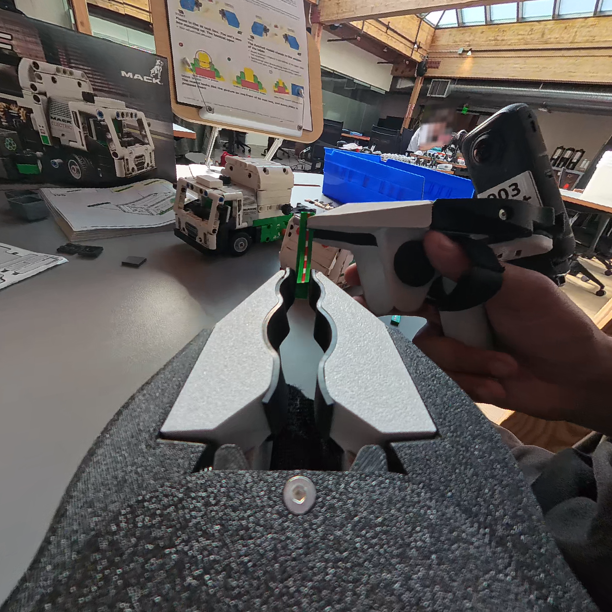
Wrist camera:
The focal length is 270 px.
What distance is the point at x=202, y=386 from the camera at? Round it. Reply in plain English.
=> From the look of it, the point at x=202, y=386 is 8 centimeters from the camera.
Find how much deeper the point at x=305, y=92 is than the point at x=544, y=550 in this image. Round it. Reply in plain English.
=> The depth of the point at x=305, y=92 exceeds that of the point at x=544, y=550 by 57 centimeters.
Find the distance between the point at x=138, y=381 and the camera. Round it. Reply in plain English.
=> The estimated depth of the point at x=138, y=381 from the camera is 17 centimeters.
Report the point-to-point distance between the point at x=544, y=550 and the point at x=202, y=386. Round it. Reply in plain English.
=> The vector from the point at x=544, y=550 to the point at x=202, y=386 has a length of 8 centimeters.
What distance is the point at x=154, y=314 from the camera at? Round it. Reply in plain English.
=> From the viewpoint of this photo, the point at x=154, y=314 is 22 centimeters away.
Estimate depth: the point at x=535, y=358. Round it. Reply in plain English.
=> The point at x=535, y=358 has a depth from the camera of 17 centimeters.
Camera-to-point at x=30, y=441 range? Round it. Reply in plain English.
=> The camera sees the point at x=30, y=441 at a depth of 13 centimeters.
